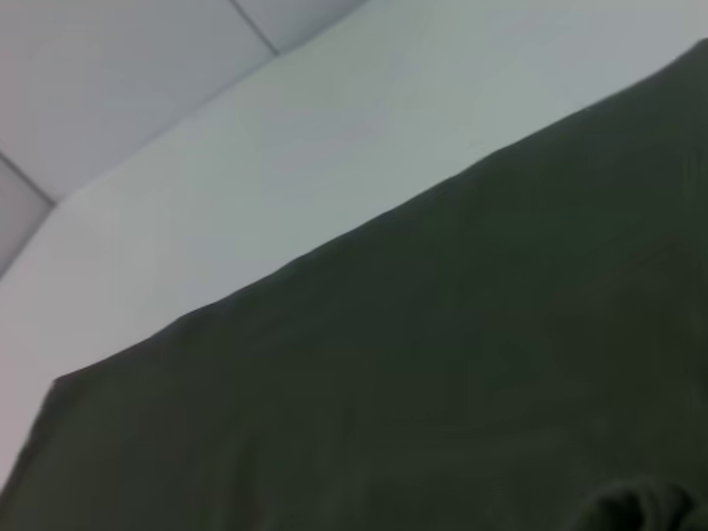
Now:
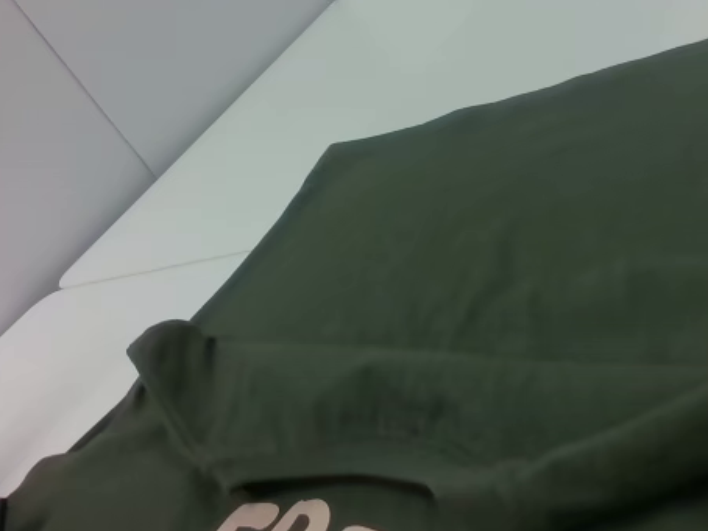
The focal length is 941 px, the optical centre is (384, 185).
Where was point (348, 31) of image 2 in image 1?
[69, 242]
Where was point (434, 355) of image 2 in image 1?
out of view
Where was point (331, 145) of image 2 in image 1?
[56, 380]
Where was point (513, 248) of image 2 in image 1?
[252, 473]
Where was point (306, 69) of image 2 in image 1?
[27, 292]
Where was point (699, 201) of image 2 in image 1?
[424, 381]
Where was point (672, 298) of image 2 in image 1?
[413, 504]
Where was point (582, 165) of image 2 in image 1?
[310, 359]
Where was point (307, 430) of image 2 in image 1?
out of view
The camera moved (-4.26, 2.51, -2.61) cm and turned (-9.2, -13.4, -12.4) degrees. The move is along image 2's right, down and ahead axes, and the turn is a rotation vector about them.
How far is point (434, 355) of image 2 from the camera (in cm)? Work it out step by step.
Same point in image 1: out of view, so can't triangulate
Depth ≈ 45.3 cm
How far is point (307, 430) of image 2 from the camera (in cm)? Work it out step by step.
Same point in image 1: out of view, so can't triangulate
Depth ≈ 46.0 cm
